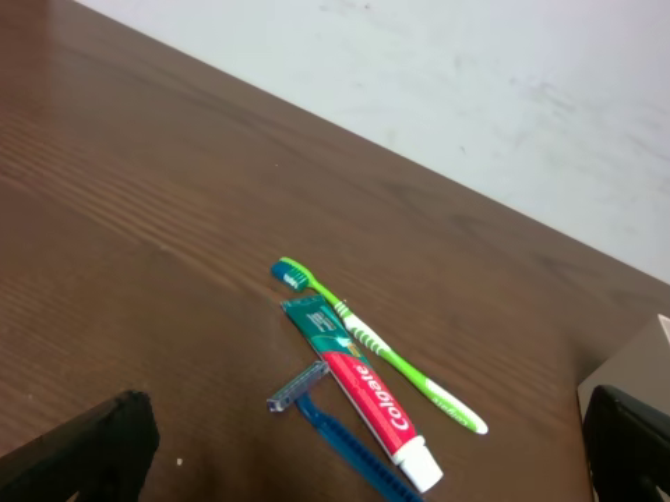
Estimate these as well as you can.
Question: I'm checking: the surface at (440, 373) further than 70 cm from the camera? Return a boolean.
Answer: false

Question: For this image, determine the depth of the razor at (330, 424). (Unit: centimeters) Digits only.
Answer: 25

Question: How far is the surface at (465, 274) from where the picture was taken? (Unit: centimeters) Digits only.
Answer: 43

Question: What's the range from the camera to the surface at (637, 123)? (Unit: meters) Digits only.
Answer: 0.50

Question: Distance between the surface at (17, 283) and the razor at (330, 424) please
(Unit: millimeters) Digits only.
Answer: 195

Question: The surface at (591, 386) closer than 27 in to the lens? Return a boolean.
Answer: true

